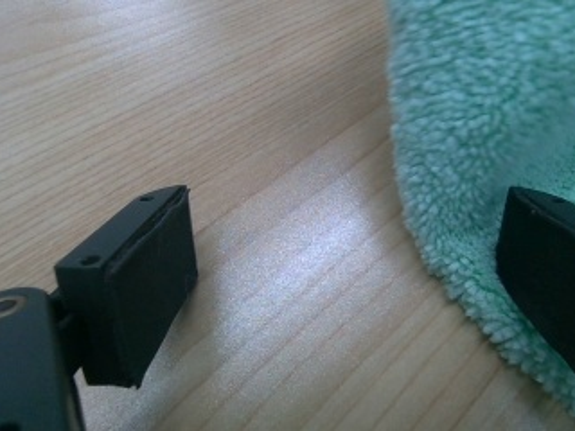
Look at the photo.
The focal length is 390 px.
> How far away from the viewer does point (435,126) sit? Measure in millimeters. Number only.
82
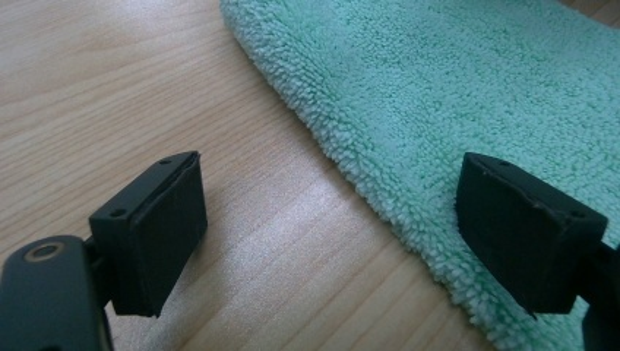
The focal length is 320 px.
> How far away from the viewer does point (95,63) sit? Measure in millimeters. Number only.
127
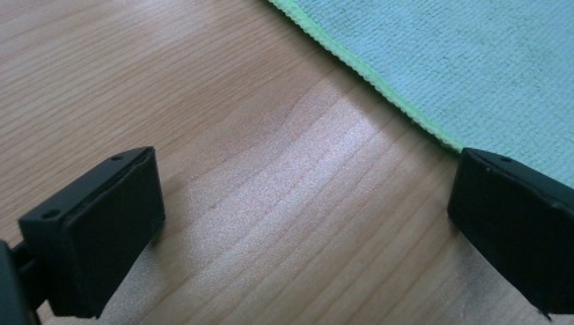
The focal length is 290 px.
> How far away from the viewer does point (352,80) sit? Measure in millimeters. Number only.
117
